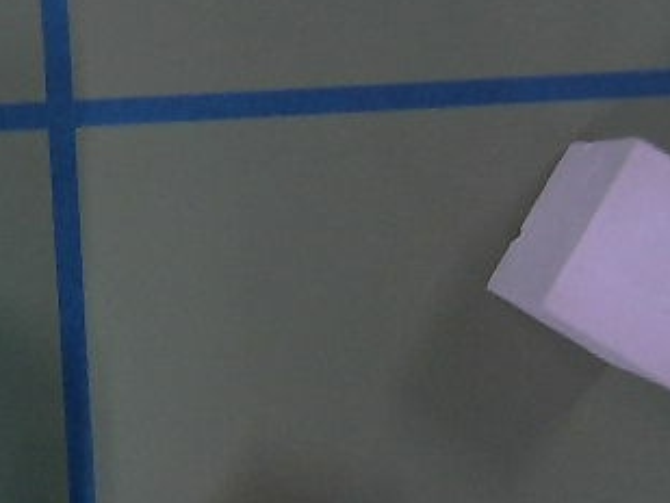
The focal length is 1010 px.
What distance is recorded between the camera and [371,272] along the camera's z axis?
1.312 feet

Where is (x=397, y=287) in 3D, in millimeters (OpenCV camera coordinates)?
(24, 14, 401)

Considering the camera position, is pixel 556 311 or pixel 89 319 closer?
pixel 556 311

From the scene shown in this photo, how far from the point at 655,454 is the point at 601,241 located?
121 millimetres

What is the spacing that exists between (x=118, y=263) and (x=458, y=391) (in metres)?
0.14

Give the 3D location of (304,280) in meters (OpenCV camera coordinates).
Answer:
(-0.012, 0.012, 0.397)

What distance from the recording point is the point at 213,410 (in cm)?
39.5

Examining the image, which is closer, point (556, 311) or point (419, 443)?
point (556, 311)

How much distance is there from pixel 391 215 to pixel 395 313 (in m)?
0.04

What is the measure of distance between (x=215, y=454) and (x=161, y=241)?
8.7cm

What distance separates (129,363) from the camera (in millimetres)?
390

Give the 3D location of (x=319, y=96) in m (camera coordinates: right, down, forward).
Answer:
(-0.006, -0.061, 0.394)

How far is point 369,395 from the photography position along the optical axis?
1.318 feet

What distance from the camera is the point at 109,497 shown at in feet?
1.28

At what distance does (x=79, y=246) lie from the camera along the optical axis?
15.12 inches

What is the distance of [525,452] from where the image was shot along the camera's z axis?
409 millimetres

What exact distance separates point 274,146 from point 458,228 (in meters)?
0.08

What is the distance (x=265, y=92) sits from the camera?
391 mm

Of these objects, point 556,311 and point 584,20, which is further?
point 584,20

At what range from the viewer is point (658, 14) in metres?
0.41

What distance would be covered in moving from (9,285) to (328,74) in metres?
0.15
